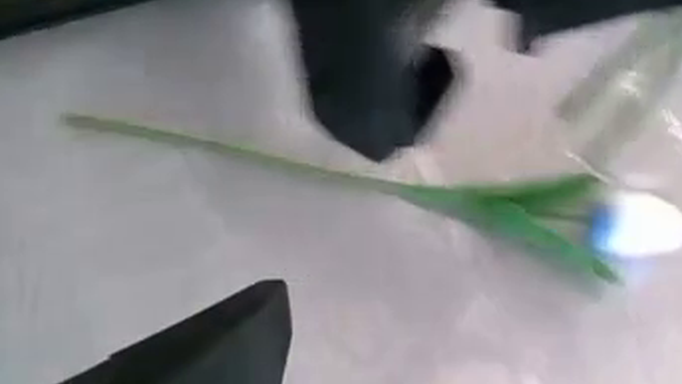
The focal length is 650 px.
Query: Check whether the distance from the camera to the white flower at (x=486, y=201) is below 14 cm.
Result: no
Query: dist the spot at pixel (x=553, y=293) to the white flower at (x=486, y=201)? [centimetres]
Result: 6.1 cm
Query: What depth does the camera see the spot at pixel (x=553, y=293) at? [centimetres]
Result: 31.7 cm
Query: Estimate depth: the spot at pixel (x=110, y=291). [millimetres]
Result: 346 mm
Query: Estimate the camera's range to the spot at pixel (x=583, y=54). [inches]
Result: 15.1 in
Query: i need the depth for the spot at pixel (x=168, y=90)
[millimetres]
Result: 398 mm
